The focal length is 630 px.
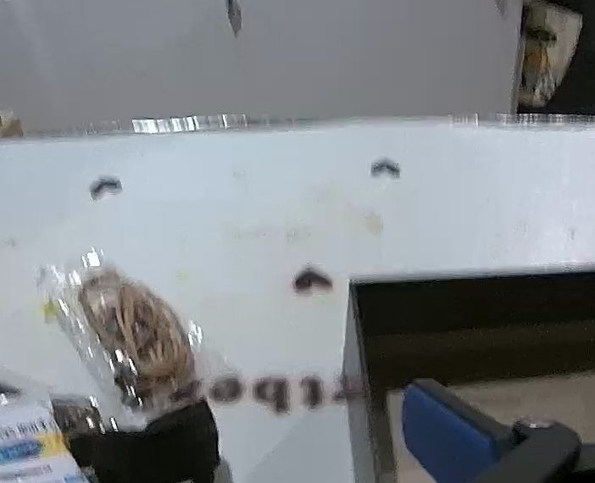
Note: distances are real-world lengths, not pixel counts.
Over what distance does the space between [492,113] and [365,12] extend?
0.364m

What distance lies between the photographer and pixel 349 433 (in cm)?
34.6

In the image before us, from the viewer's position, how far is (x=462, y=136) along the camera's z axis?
0.634m

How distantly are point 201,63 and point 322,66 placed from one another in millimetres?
243

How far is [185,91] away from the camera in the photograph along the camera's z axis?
1.248m

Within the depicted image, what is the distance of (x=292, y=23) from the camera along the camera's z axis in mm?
1181

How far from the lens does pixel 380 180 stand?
22.31 inches

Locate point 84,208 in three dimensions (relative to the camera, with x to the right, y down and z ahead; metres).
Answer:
(-0.187, -0.029, 0.534)

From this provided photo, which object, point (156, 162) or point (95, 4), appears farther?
point (95, 4)

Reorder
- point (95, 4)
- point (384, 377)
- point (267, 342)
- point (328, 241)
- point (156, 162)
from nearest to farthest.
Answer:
point (384, 377) < point (267, 342) < point (328, 241) < point (156, 162) < point (95, 4)

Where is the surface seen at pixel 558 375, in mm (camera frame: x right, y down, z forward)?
(168, 85, 373)

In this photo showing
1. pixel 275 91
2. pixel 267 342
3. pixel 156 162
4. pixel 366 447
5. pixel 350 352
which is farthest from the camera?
pixel 275 91

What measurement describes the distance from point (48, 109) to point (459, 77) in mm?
873

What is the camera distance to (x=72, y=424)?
0.321 m

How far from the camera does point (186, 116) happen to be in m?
1.278

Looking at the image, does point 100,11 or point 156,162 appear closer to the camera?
point 156,162

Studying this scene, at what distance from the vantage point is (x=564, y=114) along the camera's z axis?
4.431 feet

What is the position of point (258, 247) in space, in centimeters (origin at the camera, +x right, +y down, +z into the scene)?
(-3.0, 0.5, 48.7)

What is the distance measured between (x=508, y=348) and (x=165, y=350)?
8.47 inches

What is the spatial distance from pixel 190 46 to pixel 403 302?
978 mm

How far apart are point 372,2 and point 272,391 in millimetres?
975

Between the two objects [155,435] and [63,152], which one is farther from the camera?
[63,152]

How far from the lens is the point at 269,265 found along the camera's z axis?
0.469 meters
